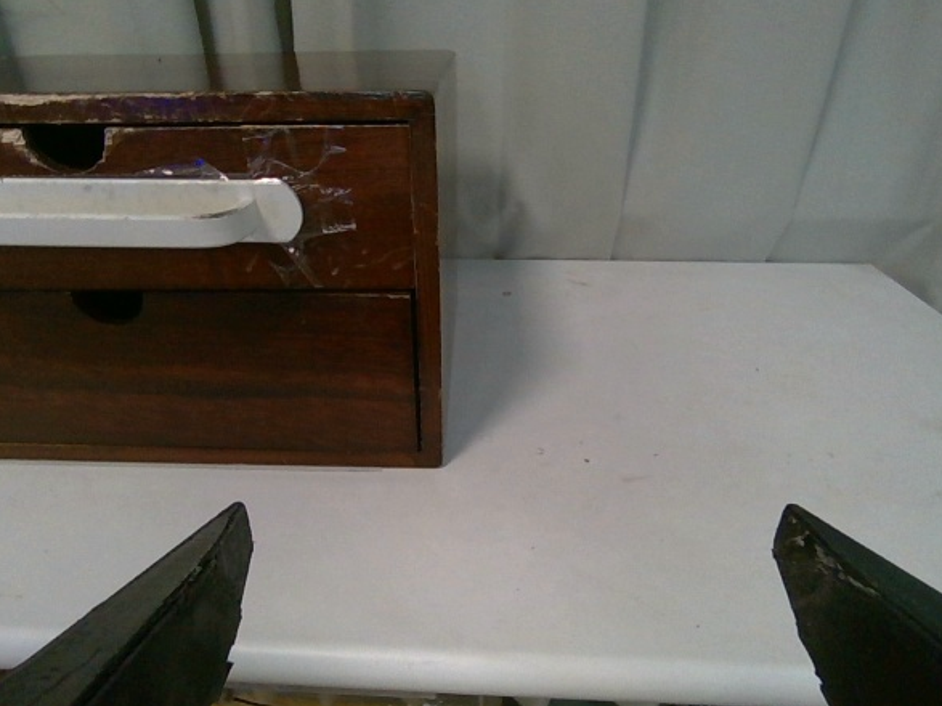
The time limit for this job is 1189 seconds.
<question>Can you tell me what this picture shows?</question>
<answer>A worn dark wooden drawer unit with a white handle taped to it stands on a white table in front of pale curtains, with two dark gripper fingers in the foreground.</answer>
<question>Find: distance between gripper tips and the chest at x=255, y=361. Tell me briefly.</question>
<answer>27.7 cm from the fingertips.</answer>
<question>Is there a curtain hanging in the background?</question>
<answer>Yes, there is.</answer>
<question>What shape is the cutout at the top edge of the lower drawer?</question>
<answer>A half circle</answer>
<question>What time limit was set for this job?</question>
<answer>1189 seconds</answer>
